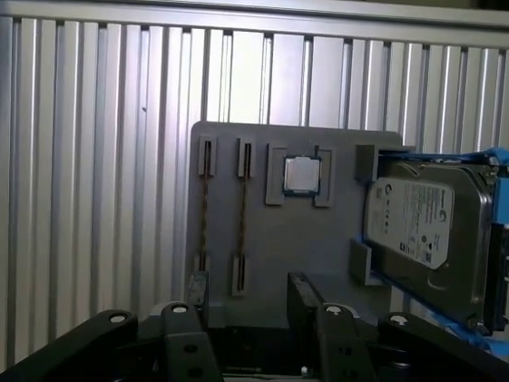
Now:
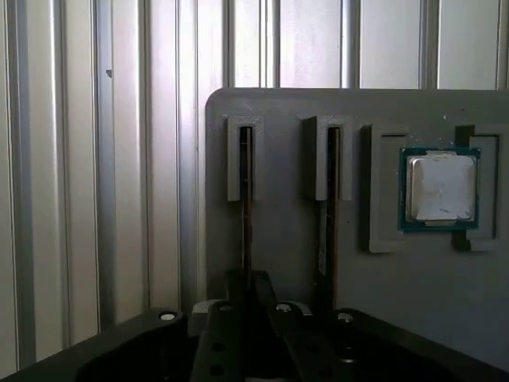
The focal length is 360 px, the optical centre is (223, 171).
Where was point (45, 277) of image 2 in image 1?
[106, 210]
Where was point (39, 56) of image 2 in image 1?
[110, 100]
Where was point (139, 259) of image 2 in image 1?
[154, 204]
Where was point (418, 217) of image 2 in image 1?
[289, 188]
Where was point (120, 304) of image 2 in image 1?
[143, 226]
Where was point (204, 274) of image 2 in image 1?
[186, 212]
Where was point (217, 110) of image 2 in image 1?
[196, 132]
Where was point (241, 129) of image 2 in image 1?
[206, 142]
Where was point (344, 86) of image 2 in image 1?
[261, 122]
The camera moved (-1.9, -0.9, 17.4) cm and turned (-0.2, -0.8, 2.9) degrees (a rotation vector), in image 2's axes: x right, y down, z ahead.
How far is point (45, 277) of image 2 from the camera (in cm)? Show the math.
In image 1: (106, 210)
Lens distortion: small
With the camera's turn undone = (106, 210) rotated by (0.2, 0.8, -2.9) degrees = (114, 214)
Parallax in x = 114 - 45 = 69 px
Pixels from centre = 114 - 223 = -109 px
Depth = (focal length * move right - pixels from centre * move ahead) / parallax = (360 * (-1.9) - (-109) * 17.4) / 69 = (-684 - (-1896.6)) / 69 = 1212.6 / 69 = 17.6 cm
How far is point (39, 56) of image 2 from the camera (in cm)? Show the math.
In image 1: (110, 100)
Lens distortion: small
With the camera's turn undone = (110, 100) rotated by (0.2, 0.8, -2.9) degrees = (112, 105)
Parallax in x = 112 - 39 = 73 px
Pixels from centre = 112 - 223 = -111 px
Depth = (focal length * move right - pixels from centre * move ahead) / parallax = (360 * (-1.9) - (-111) * 17.4) / 73 = (-684 - (-1931.4)) / 73 = 1247.4 / 73 = 17.1 cm
